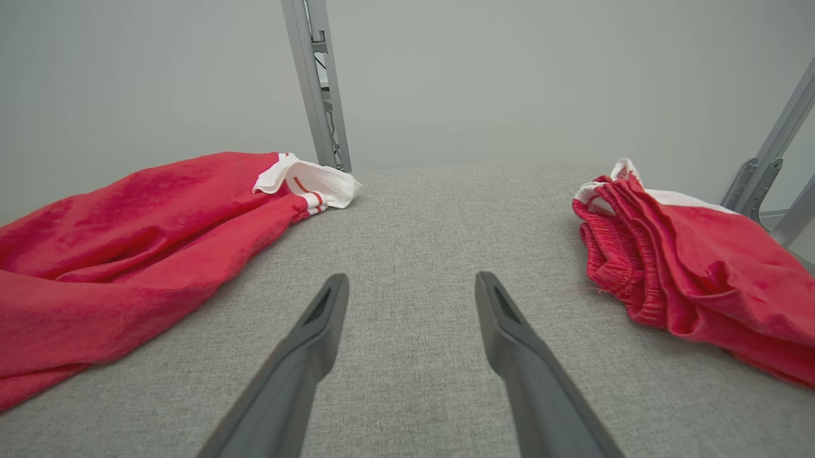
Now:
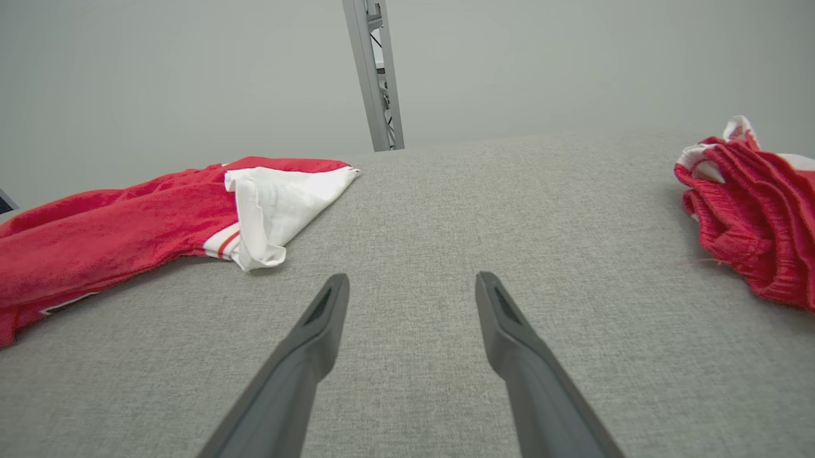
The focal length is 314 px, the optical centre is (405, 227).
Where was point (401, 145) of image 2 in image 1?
[348, 165]
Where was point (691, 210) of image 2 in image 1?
[584, 241]
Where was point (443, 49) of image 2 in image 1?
[386, 76]
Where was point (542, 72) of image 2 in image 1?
[479, 103]
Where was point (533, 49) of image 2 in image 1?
[470, 81]
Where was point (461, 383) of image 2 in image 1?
[355, 415]
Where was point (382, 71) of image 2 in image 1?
[326, 89]
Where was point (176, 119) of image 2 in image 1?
[102, 129]
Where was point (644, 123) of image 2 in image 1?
[570, 153]
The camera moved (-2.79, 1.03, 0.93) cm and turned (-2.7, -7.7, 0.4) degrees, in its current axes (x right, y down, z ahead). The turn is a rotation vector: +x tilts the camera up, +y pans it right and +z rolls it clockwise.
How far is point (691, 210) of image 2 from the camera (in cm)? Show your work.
Match in image 1: (584, 241)
Lens distortion: too large to triangulate
Estimated depth ≈ 21.1 cm
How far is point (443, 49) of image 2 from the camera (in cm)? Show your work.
Match in image 1: (386, 76)
Lens distortion: small
Without the rotation = (386, 76) rotated by (2.7, 7.7, -0.4) degrees = (427, 57)
Parallax in x = 427 - 443 = -16 px
Pixels from centre = 427 - 405 = 22 px
Depth = (focal length · move right - pixels from centre · move ahead) / parallax = (314 · (-2.79) - 22 · 0.93) / (-16) = (-876.06 - 20.46) / (-16) = -896.52 / (-16) = 56.0 cm
